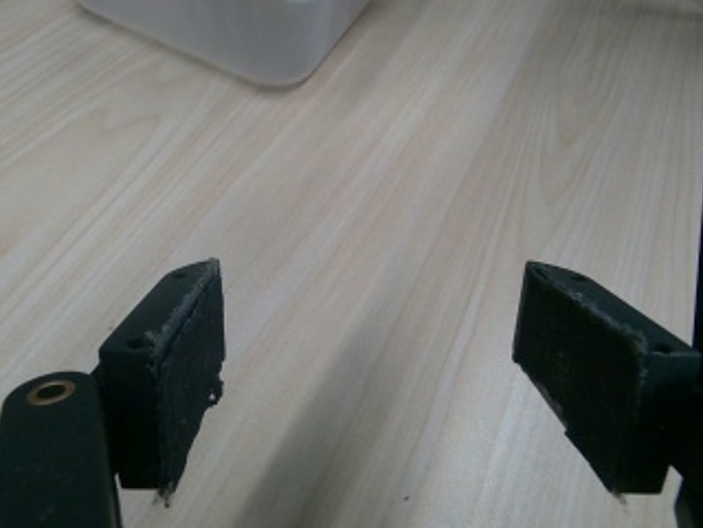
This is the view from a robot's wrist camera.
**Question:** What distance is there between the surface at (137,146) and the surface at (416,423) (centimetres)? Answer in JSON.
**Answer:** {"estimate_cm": 15.3}

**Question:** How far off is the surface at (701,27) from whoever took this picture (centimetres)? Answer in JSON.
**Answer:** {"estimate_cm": 32.1}

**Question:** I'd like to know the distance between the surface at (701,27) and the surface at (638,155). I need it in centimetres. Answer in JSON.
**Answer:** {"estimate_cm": 15.4}

